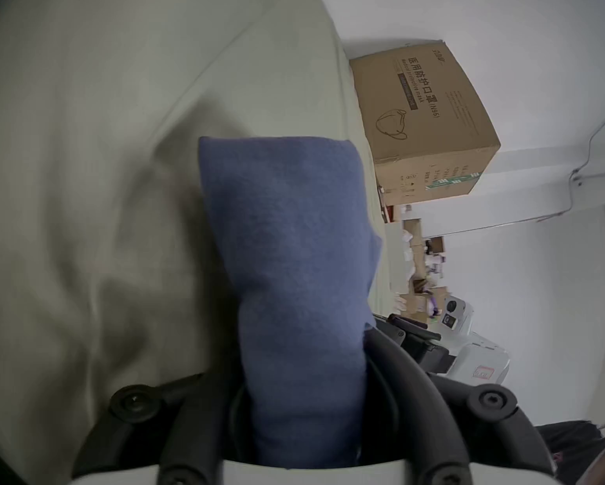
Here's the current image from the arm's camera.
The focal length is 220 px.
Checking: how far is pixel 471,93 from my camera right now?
About 56.0cm.

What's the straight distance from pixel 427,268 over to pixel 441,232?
About 64.7cm.

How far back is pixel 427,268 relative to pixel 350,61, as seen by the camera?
About 160.0cm.

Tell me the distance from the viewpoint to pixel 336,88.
About 31.3cm.

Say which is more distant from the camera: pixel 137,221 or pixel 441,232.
Pixel 441,232.

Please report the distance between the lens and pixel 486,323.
About 229.6cm.

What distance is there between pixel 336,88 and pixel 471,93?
About 71.4cm.

